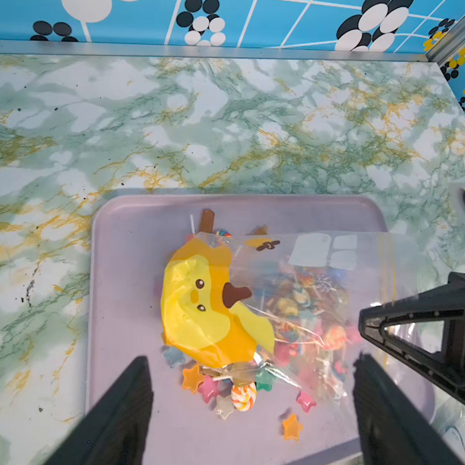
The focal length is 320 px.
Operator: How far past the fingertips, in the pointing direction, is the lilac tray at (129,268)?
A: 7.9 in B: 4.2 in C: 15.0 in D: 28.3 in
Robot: A: 7.9 in
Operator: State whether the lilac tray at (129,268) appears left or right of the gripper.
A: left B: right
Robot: A: left
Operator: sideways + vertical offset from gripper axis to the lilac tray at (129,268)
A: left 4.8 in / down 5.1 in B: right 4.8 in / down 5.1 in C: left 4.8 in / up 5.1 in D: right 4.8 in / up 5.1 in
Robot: A: left 4.8 in / down 5.1 in
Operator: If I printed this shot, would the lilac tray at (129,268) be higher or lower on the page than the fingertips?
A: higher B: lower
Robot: A: higher
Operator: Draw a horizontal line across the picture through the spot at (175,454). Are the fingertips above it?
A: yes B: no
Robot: A: yes
